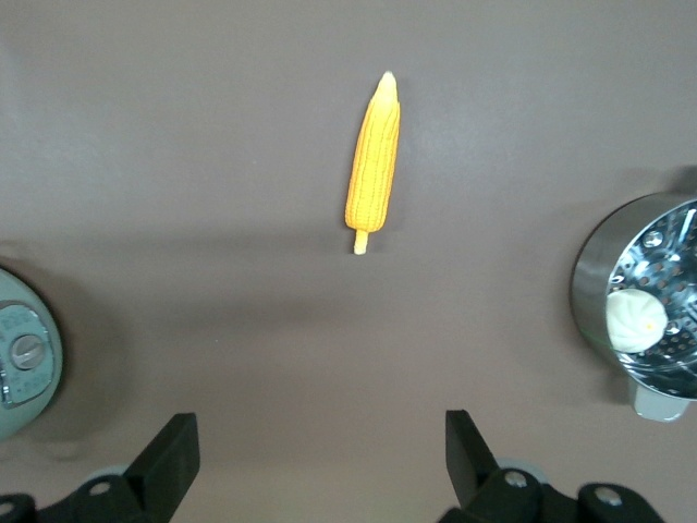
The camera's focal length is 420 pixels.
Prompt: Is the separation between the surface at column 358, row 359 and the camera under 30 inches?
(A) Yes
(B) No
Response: (A) Yes

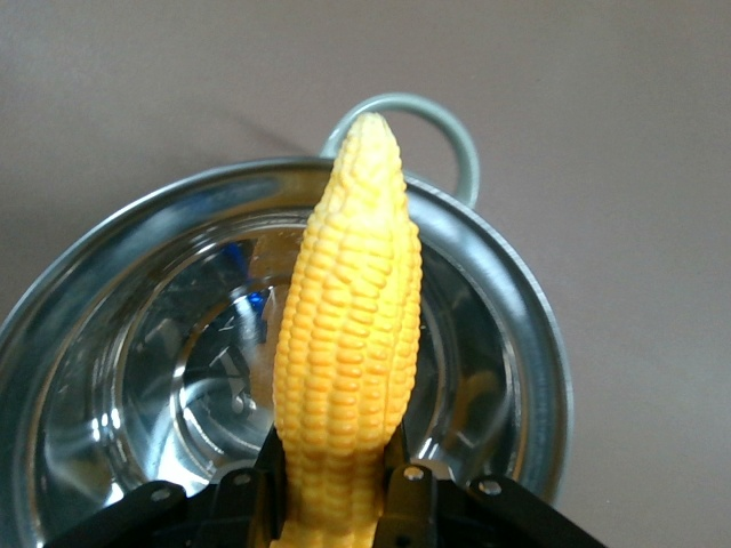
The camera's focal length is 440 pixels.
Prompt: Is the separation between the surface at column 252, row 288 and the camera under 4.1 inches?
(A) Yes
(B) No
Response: (B) No

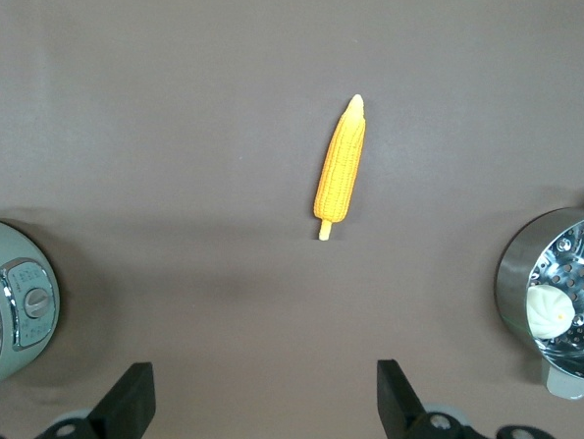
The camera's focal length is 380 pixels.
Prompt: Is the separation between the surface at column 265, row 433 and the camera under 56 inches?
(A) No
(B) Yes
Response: (B) Yes

